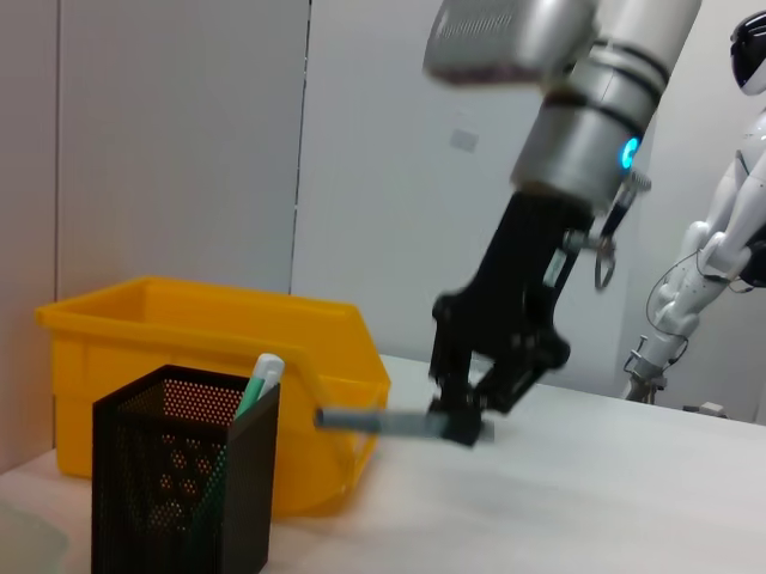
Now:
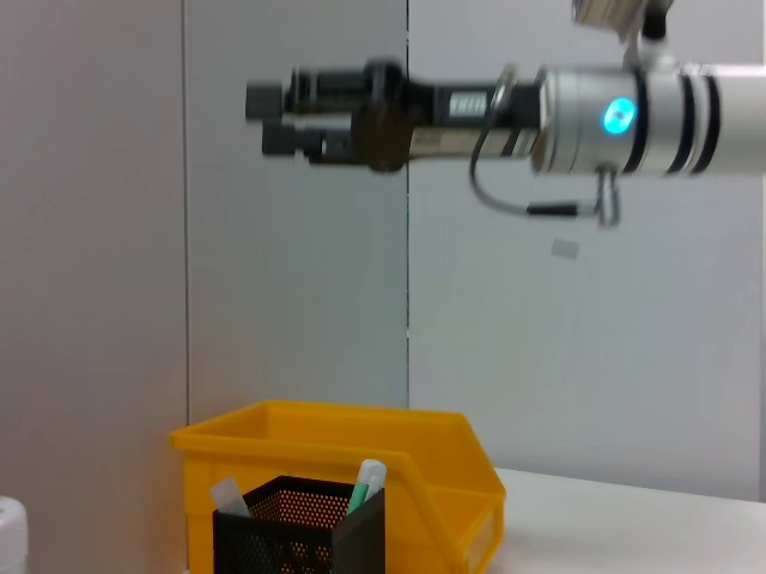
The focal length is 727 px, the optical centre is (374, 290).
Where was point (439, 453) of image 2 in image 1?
[329, 343]
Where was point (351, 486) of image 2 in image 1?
[244, 379]
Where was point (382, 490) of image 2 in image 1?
[278, 385]
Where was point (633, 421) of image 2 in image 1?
hidden
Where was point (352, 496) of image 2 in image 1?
[246, 390]
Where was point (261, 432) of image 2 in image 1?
[138, 311]
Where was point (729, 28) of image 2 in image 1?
out of view
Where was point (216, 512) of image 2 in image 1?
[97, 403]
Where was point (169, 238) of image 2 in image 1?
[36, 86]
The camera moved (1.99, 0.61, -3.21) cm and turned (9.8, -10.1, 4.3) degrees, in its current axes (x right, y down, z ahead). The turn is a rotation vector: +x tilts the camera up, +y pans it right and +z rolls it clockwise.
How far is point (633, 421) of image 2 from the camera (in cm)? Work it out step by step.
Same point in image 1: hidden, so can't triangulate
Depth ≈ 84.2 cm
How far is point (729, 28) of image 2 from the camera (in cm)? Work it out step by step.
Same point in image 1: out of view, so can't triangulate
Depth ≈ 79.2 cm
